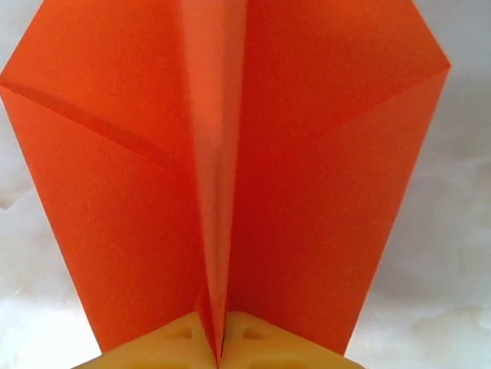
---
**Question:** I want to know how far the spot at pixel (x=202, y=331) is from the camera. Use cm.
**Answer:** 8.0 centimeters.

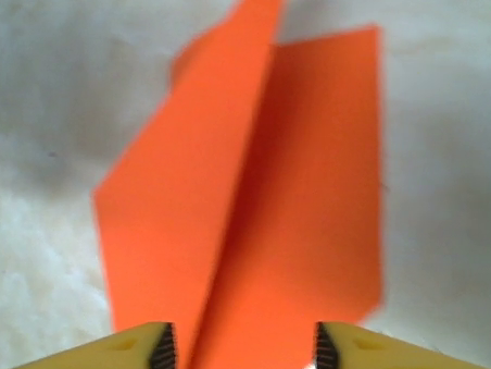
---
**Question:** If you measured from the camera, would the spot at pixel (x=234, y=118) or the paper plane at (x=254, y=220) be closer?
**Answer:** The spot at pixel (x=234, y=118).

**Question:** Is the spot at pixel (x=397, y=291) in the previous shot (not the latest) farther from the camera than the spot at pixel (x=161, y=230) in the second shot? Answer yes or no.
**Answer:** No.

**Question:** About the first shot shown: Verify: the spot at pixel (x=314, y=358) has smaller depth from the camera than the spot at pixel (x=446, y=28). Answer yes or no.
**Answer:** Yes.

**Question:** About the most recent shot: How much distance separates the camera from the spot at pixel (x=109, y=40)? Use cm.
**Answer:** 22.3 centimeters.

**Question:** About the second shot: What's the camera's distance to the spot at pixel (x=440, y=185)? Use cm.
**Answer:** 13.6 centimeters.

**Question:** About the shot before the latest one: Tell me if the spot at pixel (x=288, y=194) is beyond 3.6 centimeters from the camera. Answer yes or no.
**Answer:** Yes.

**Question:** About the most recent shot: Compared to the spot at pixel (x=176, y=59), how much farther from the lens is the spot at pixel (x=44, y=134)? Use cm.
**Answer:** 4.9 centimeters.

